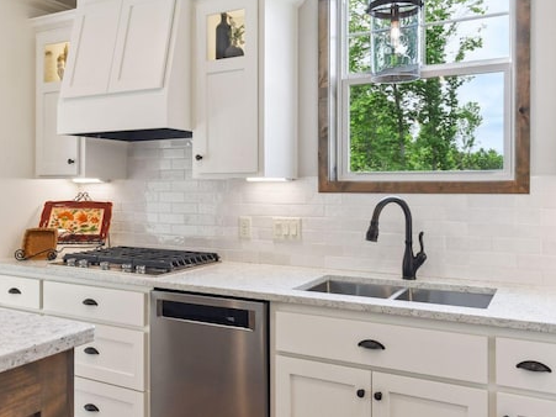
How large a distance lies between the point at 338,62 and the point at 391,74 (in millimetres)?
742

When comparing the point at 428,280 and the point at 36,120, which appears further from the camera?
the point at 36,120

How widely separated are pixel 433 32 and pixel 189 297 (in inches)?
69.1

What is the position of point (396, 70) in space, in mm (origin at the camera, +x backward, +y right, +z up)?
(-2135, 479, 556)

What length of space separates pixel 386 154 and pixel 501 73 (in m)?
0.67

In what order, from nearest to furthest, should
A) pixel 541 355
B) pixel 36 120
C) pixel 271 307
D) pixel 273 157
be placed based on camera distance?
pixel 541 355, pixel 271 307, pixel 273 157, pixel 36 120

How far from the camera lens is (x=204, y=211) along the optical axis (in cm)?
317

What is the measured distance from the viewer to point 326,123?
280 cm

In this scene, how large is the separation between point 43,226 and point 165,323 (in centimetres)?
139

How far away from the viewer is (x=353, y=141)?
285cm

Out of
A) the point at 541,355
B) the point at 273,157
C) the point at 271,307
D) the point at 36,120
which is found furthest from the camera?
the point at 36,120

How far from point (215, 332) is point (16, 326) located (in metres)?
1.12

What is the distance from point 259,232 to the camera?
299 centimetres

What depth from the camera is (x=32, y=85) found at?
336 centimetres

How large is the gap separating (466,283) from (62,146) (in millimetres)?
2409

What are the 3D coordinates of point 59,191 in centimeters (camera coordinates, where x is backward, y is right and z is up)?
(-356, -144, 11)

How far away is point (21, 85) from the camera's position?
329 centimetres

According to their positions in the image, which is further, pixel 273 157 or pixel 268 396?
pixel 273 157

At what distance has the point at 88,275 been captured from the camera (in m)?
2.67

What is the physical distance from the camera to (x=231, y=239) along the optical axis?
3.09 m

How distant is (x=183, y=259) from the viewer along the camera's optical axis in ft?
9.08

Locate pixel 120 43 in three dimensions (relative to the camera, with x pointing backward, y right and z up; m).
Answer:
(-2.81, -0.83, 0.86)

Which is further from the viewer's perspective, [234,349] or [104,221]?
[104,221]
